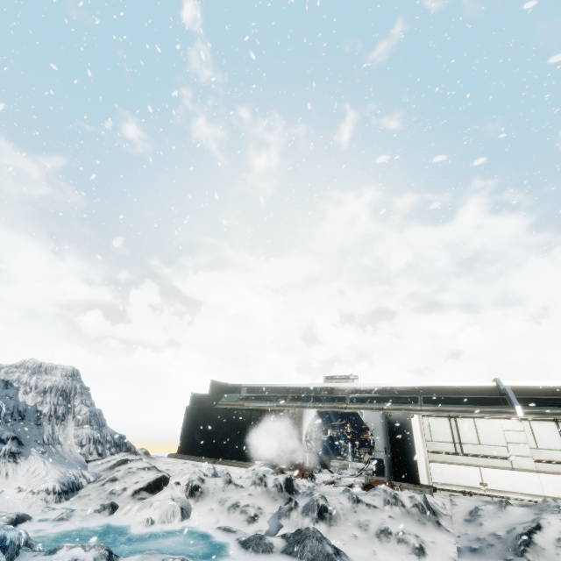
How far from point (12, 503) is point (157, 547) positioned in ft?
19.1

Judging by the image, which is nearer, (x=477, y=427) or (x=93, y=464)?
(x=477, y=427)

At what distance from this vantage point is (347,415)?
2089 cm

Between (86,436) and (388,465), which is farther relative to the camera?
(86,436)

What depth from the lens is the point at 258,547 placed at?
738 cm

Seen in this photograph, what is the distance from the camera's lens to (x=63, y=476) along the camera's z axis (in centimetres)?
1155

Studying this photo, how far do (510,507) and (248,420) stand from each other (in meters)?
11.9

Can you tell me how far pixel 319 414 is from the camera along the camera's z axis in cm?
2184

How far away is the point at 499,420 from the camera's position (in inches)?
455

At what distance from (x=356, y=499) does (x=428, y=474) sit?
180 inches

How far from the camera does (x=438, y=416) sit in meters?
12.5

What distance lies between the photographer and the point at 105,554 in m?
6.20

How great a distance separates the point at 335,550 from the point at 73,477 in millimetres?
11177

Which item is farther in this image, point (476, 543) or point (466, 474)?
point (466, 474)

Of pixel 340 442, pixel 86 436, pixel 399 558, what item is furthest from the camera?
pixel 340 442

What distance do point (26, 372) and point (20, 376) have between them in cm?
31

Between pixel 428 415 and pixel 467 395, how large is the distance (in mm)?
2369

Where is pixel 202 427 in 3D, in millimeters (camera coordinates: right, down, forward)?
(-4943, 9250, 17672)

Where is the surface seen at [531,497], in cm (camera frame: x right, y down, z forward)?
(918, 793, 1025)

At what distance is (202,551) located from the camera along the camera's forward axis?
7.87 m

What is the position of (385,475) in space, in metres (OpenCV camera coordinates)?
(4.61, 8.58, 12.34)

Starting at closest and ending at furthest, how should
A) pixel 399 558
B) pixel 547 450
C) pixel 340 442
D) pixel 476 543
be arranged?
pixel 399 558
pixel 476 543
pixel 547 450
pixel 340 442

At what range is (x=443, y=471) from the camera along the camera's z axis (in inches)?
458
